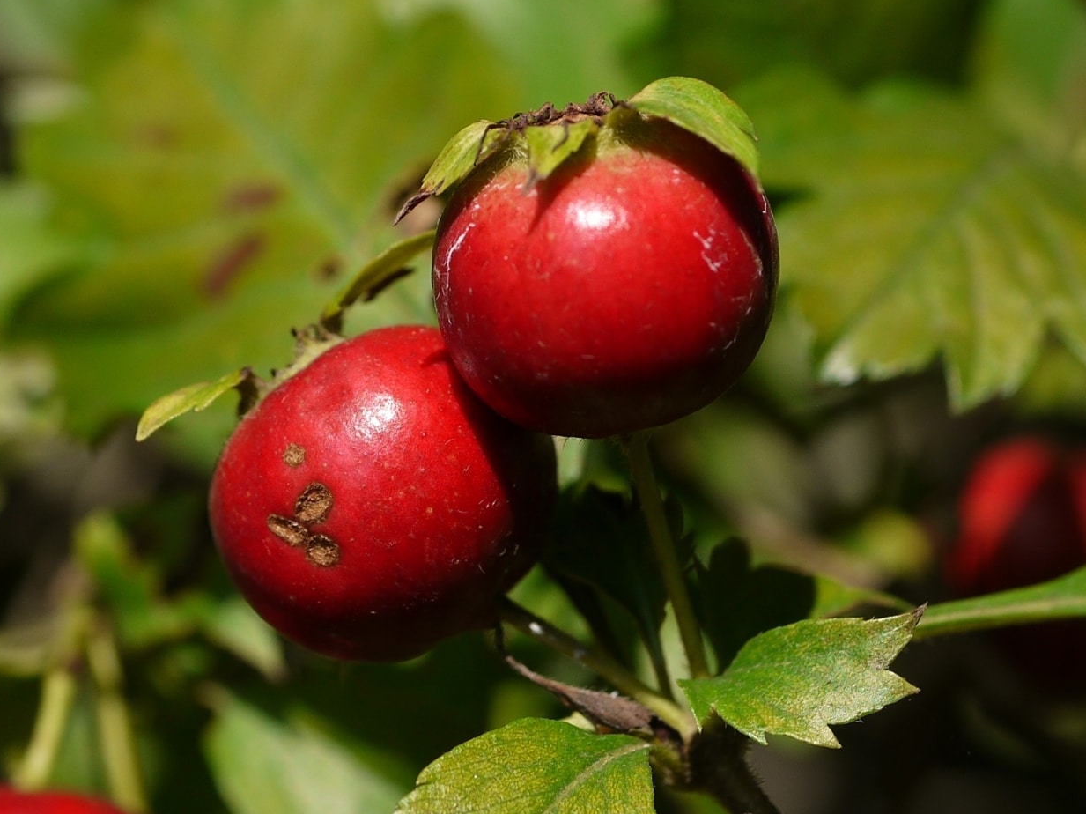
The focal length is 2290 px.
Prompt: Along the viewing direction, how far away is the ripe red fruit at pixel (378, 501)? Measure in cm. Answer in a sentence.
Response: From the viewpoint of this photo, the ripe red fruit at pixel (378, 501) is 9.3cm away.

Prompt: The hawthorn berry at pixel (606, 278) is less than 18cm from camera, true?
Response: yes

Prompt: How much extra distance from the camera does the blurred red berry at pixel (1040, 547) have compared with the point at (421, 482)? Measure in cm. Answer in a sentence.
Response: The depth gap between the point at (421, 482) and the farther blurred red berry at pixel (1040, 547) is 5.4cm.

